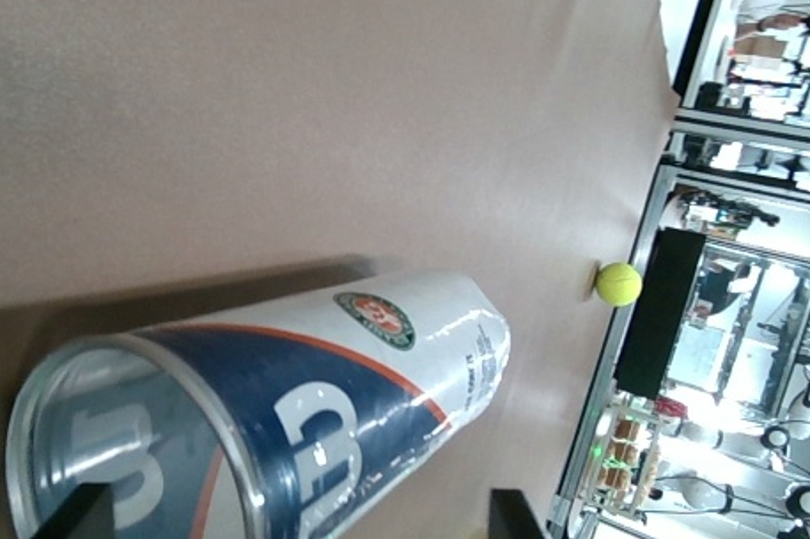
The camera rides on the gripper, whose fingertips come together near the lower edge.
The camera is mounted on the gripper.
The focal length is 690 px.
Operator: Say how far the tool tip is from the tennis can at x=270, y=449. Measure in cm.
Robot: 2.7
